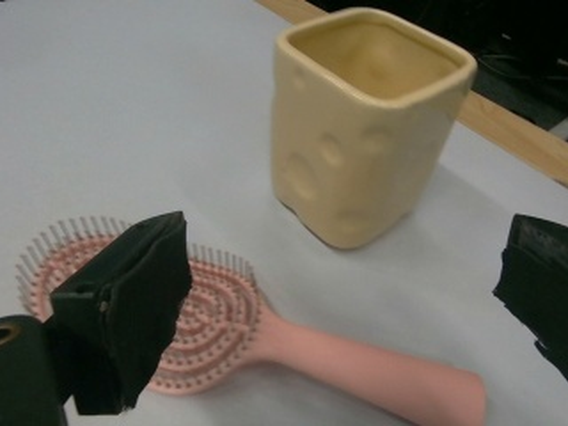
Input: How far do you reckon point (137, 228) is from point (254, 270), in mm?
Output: Straight line: 151 mm.
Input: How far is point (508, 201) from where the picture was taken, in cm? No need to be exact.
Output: It's 28 cm away.
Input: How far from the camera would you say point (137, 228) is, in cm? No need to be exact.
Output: Its depth is about 8 cm.
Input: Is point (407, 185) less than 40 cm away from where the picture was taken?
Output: Yes
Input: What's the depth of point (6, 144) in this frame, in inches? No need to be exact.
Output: 12 in from the camera.
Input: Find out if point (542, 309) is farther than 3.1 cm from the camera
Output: Yes
